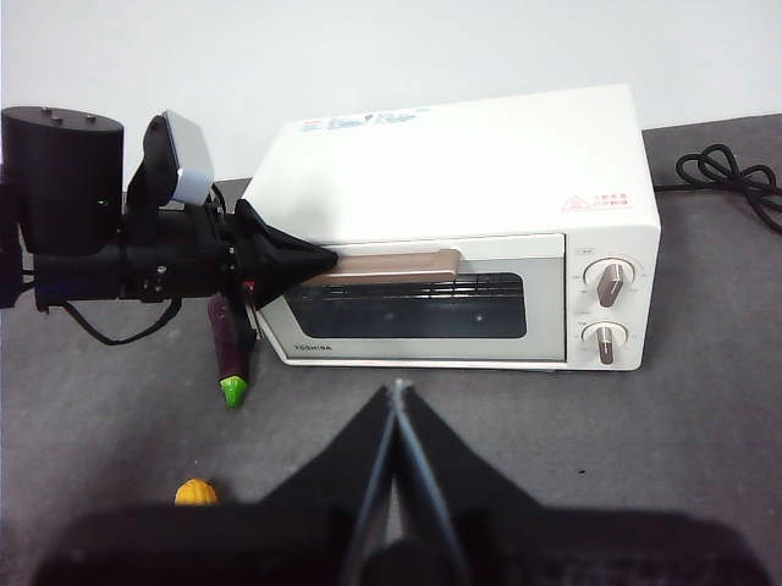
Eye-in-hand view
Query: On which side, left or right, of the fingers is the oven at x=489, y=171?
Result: Looks like right.
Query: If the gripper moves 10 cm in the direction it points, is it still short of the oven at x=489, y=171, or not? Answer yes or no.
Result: yes
